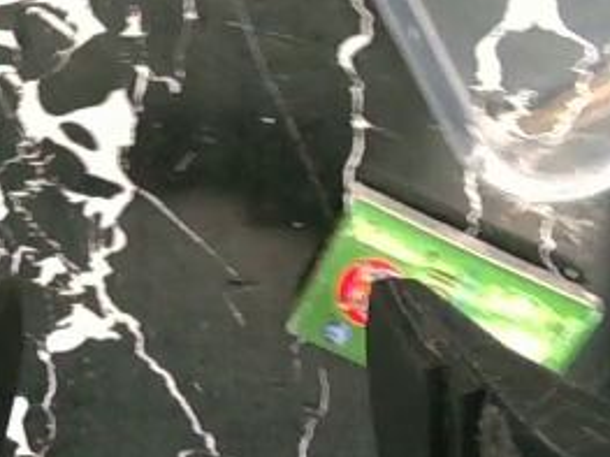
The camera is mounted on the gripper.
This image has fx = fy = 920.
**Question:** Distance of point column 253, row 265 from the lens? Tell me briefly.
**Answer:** Somewhere near 21.7 centimeters.

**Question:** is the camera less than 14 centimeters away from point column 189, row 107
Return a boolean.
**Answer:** False

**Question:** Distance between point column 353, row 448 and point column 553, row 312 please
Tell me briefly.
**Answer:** Roughly 6.5 centimeters in a straight line.

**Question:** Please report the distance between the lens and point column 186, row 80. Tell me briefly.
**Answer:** Point column 186, row 80 sits about 20.2 centimeters away.

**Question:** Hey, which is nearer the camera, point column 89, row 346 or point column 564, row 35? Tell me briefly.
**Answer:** Point column 564, row 35, by the look of it.

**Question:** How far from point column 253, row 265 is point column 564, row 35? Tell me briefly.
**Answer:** It comes to 8.6 centimeters.

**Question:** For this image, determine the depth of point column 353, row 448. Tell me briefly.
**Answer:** Point column 353, row 448 sits about 23.2 centimeters away.

